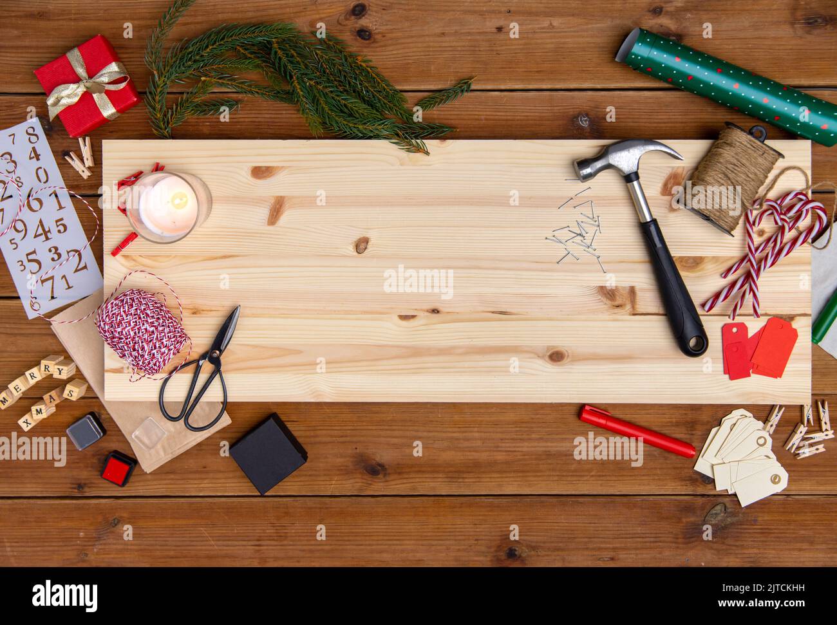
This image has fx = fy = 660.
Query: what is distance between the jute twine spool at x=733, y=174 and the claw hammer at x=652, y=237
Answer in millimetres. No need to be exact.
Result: About 114 millimetres.
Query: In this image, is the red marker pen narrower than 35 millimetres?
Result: Yes.
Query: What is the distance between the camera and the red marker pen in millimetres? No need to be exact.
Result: About 833 millimetres.
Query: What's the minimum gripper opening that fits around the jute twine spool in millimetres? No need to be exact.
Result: About 73 millimetres.
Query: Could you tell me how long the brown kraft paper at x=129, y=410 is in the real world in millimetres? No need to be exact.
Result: About 228 millimetres.
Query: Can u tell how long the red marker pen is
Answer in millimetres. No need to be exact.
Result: About 151 millimetres.
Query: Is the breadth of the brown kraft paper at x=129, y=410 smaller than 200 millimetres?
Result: Yes.
